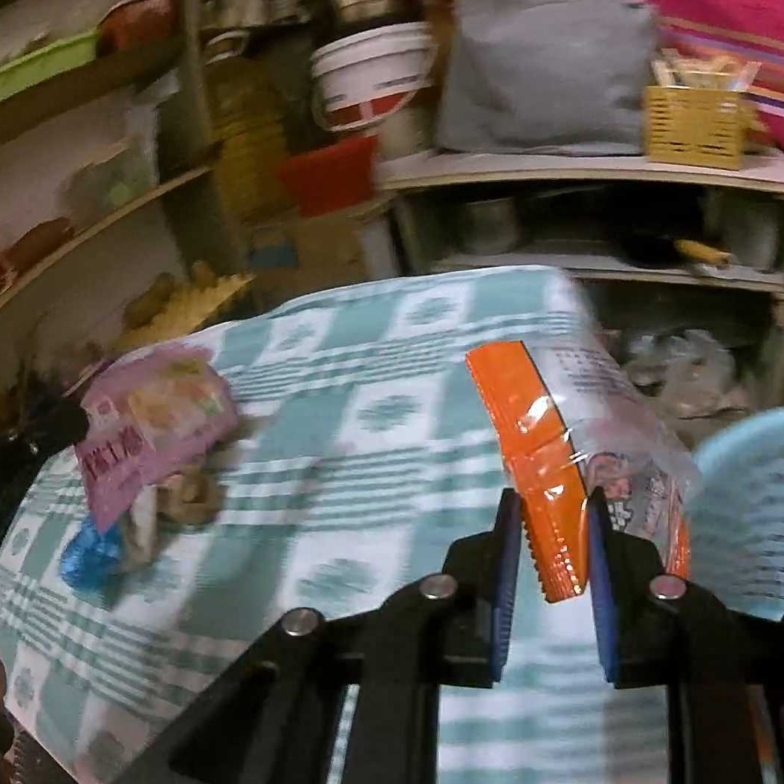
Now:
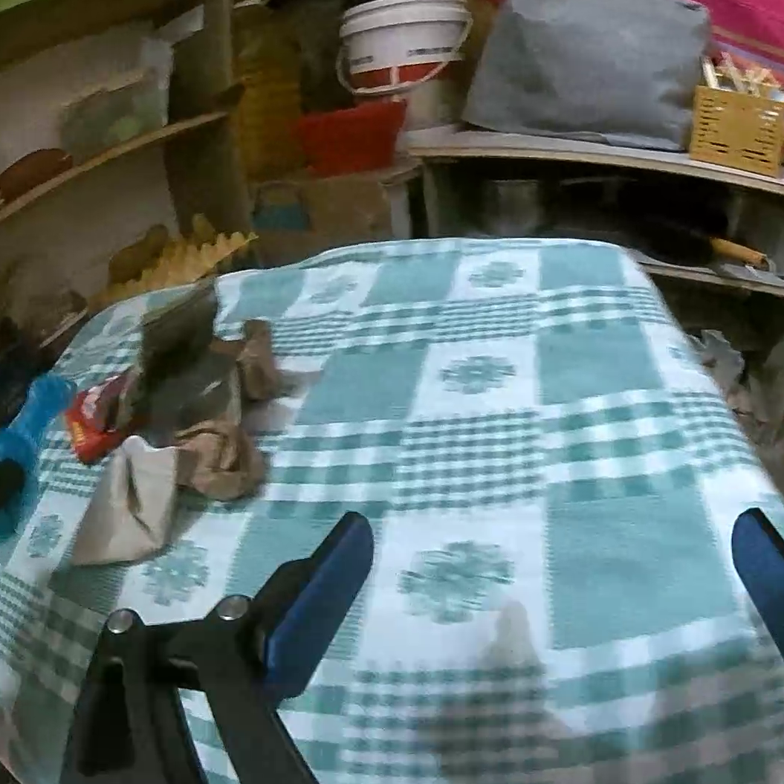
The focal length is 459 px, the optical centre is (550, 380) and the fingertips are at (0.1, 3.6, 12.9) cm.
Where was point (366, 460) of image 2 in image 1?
[290, 491]
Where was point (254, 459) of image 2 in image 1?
[212, 492]
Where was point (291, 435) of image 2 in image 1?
[243, 471]
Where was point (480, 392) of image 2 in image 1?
[386, 430]
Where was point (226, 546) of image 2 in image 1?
[192, 559]
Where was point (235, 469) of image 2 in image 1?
[198, 501]
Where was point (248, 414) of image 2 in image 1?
[212, 455]
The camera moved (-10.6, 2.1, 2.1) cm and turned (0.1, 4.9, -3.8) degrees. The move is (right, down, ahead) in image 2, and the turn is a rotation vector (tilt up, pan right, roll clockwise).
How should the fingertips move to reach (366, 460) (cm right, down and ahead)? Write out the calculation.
In image 1: (290, 491)
Lens distortion: too large to triangulate
Depth by eye ≈ 24.0 cm
Right of the camera ≈ -10.3 cm
Down from the camera ≈ 4.5 cm
Offset = (right, down, depth) − fingertips = (-10.3, 4.5, 24.0) − (0.1, 3.6, 12.9) = (-10.4, 0.9, 11.1) cm
Would closing now pinch that exact spot? no
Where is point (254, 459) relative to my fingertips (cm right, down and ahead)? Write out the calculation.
In image 1: (212, 492)
Lens distortion: too large to triangulate
Depth by eye ≈ 21.5 cm
Right of the camera ≈ -16.6 cm
Down from the camera ≈ 4.4 cm
Offset = (right, down, depth) − fingertips = (-16.6, 4.4, 21.5) − (0.1, 3.6, 12.9) = (-16.7, 0.8, 8.6) cm
Would closing now pinch that exact spot? no
